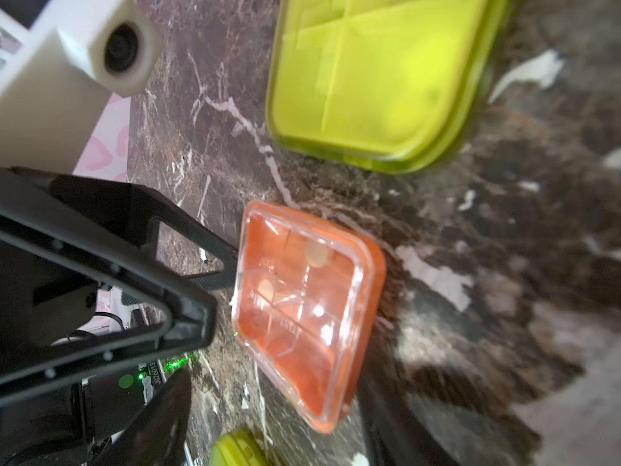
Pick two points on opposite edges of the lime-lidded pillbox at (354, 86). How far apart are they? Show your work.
Actual size: about 6.8 cm
Edge pixels: (268, 86), (480, 86)
Size in pixels = 480 - 268 = 212 px
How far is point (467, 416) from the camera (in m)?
0.073
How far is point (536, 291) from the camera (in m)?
0.061
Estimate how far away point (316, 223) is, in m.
0.092
